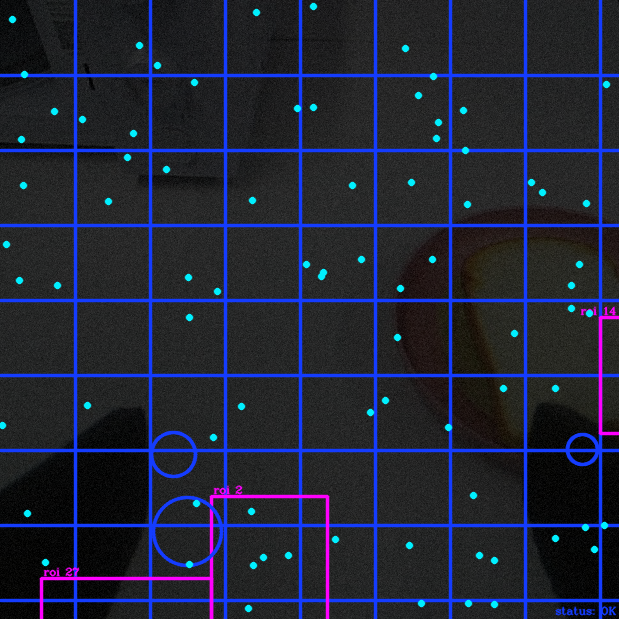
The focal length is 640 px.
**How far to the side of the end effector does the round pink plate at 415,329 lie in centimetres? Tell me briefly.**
5.8 cm right.

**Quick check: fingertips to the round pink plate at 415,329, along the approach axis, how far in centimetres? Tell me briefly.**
Approximately 28.5 cm.

